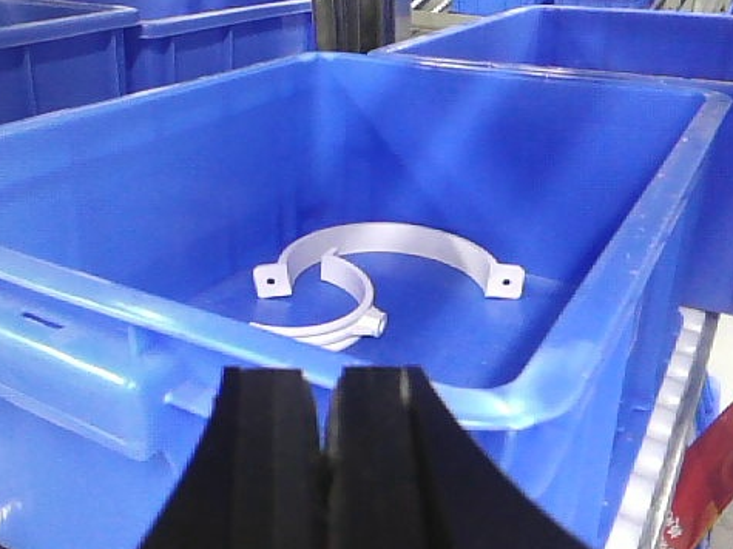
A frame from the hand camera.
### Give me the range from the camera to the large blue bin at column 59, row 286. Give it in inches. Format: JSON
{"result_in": 9.1}

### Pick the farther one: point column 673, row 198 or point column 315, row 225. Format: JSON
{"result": "point column 315, row 225"}

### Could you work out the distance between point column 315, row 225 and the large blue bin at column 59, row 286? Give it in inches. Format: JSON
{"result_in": 17.3}

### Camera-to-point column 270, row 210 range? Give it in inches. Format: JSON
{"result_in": 24.1}

